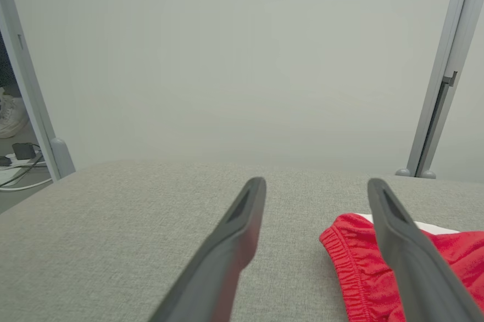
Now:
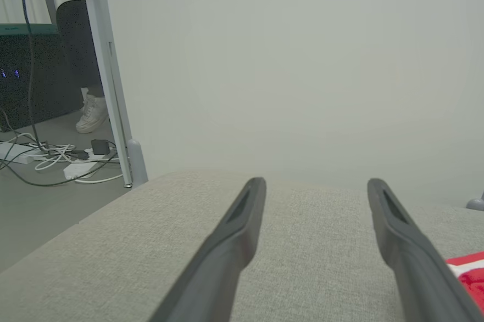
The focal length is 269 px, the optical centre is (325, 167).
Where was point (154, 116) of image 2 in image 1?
[77, 111]
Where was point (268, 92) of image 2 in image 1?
[197, 79]
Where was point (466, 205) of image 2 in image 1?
[395, 173]
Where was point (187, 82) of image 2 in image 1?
[109, 73]
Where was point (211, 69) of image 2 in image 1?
[133, 58]
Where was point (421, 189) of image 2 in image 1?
[354, 164]
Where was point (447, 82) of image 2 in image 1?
[366, 62]
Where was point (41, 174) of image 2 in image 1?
out of view
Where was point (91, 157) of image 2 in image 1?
[14, 162]
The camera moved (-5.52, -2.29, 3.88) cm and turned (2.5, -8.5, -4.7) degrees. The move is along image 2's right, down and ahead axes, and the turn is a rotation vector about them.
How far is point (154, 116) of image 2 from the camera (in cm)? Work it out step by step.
Same point in image 1: (77, 111)
Lens distortion: too large to triangulate
Estimated depth ≈ 75.0 cm
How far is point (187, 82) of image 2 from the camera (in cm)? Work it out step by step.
Same point in image 1: (109, 73)
Lens distortion: too large to triangulate
Estimated depth ≈ 68.5 cm
